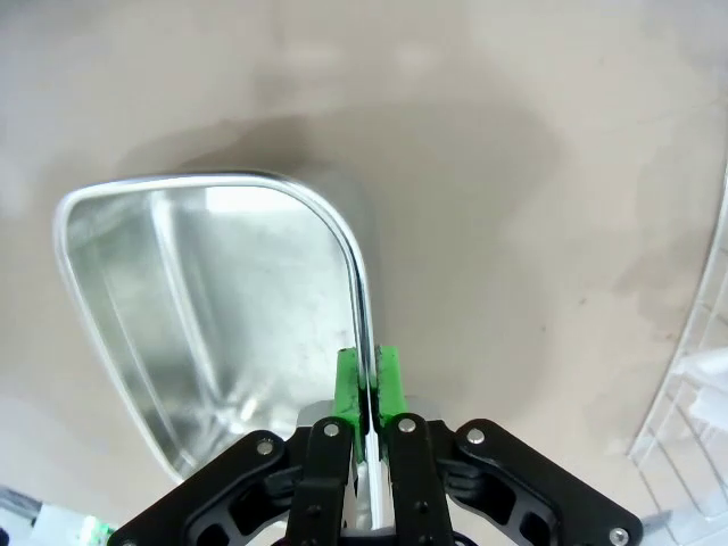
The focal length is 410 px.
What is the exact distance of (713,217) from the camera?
0.573ft

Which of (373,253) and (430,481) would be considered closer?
(430,481)

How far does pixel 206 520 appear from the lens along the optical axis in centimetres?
7.6

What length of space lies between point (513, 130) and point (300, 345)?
143mm

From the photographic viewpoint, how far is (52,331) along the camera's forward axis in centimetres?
21.9

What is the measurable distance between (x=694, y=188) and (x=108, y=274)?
299mm

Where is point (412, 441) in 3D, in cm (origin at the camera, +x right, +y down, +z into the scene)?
(1.2, 3.9, 9.5)

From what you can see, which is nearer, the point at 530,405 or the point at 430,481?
the point at 430,481

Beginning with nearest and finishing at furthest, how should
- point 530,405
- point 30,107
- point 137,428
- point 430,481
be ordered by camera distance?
point 430,481 < point 30,107 < point 530,405 < point 137,428

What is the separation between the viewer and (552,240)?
18.6 centimetres

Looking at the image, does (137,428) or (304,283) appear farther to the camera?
(137,428)

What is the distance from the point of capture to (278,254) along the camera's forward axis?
18.4 cm

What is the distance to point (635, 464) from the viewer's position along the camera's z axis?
0.278 meters

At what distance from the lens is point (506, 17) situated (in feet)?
0.452

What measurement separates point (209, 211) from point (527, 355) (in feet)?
0.595

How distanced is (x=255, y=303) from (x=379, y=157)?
0.299 feet

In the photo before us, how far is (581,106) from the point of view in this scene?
0.154m

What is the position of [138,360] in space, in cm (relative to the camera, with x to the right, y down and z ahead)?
(-11.5, 4.0, 18.8)

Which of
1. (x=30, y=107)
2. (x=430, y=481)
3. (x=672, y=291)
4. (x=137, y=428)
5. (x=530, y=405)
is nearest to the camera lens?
(x=430, y=481)

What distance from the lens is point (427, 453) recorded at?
0.296 feet

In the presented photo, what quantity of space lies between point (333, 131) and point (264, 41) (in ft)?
0.158

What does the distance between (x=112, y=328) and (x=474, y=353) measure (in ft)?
0.614

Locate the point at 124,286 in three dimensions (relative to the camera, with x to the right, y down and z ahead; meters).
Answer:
(-0.114, 0.002, 0.176)
